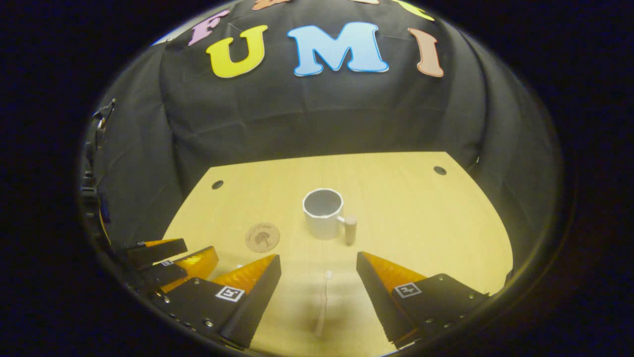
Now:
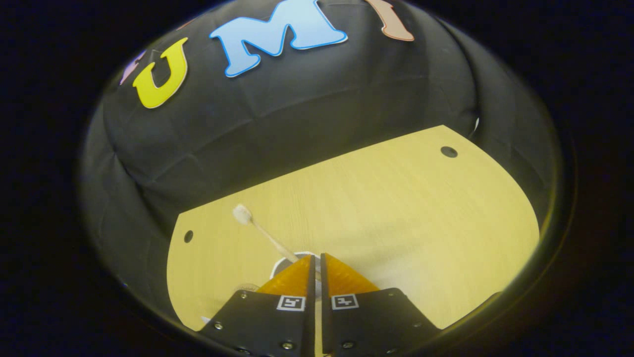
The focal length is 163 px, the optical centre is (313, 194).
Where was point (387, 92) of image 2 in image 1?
[405, 116]
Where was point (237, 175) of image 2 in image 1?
[274, 149]
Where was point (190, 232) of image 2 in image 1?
[220, 181]
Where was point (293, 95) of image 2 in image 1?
[338, 102]
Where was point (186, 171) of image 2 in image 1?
[232, 135]
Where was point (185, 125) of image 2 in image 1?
[248, 99]
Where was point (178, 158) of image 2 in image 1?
[229, 123]
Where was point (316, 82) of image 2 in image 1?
[356, 98]
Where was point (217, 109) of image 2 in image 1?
[279, 95]
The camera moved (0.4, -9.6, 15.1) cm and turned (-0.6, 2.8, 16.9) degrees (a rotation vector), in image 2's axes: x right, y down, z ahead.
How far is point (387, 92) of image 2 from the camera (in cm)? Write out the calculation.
Same point in image 1: (405, 116)
Lens distortion: too large to triangulate
Estimated depth ≈ 36.3 cm
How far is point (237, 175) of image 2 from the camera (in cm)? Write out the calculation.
Same point in image 1: (274, 149)
Lens distortion: too large to triangulate
Estimated depth ≈ 53.7 cm
